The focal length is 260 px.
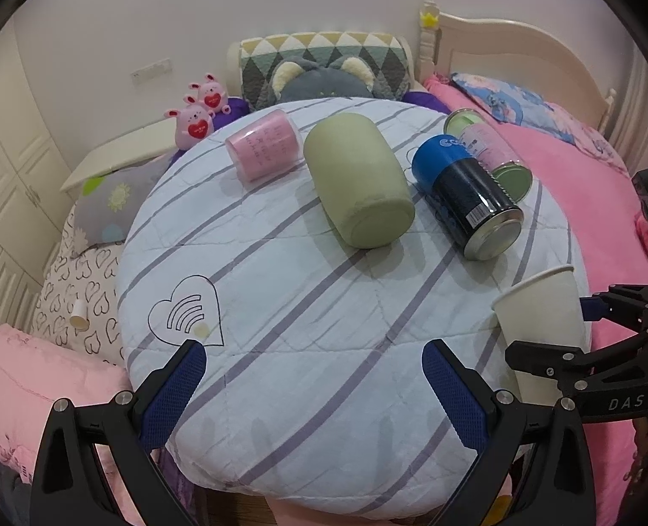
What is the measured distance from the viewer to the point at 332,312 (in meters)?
0.180

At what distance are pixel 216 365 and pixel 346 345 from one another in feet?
0.291

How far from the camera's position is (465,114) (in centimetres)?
26.0

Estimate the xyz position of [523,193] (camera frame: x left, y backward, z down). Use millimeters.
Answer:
(-220, -219, -77)

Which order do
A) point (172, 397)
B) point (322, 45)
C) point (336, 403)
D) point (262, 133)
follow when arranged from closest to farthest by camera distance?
point (172, 397)
point (336, 403)
point (262, 133)
point (322, 45)

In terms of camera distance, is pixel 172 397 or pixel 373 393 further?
pixel 373 393

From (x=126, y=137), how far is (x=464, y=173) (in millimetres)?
1554

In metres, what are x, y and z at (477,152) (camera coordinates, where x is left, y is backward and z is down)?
(-0.166, -0.229, -0.118)

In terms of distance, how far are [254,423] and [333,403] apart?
51 millimetres

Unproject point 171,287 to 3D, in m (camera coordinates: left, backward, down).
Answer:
(0.127, -0.193, 0.020)

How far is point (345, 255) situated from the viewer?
208 mm

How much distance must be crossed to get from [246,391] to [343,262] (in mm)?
118

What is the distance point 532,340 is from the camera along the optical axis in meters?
0.117

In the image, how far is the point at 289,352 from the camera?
163 millimetres

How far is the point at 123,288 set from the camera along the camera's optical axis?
194 millimetres

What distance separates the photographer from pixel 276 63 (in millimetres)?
760

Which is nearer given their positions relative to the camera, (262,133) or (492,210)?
(492,210)

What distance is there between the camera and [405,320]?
0.175m

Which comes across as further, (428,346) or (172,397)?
(428,346)

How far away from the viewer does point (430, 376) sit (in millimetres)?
98

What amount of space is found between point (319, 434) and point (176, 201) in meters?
0.269

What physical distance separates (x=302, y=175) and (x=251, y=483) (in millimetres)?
277

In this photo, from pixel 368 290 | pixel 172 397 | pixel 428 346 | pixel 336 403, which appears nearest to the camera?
pixel 172 397
